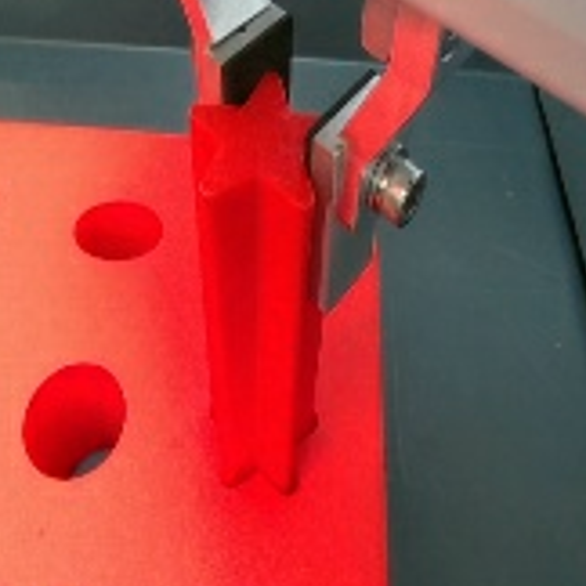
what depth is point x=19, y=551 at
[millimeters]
169 mm.

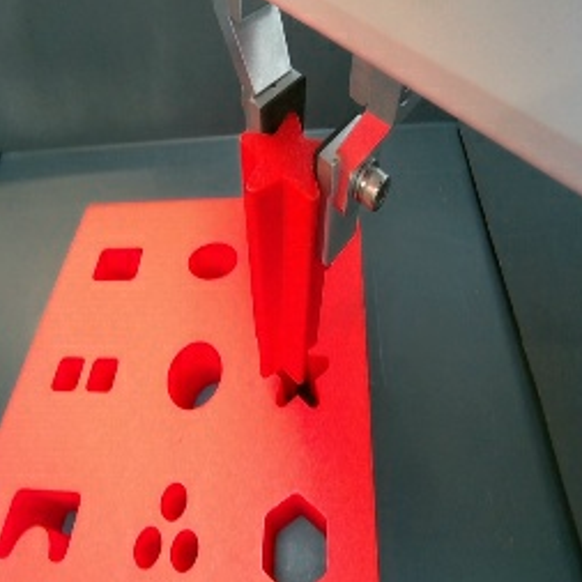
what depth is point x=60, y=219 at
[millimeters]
375 mm.

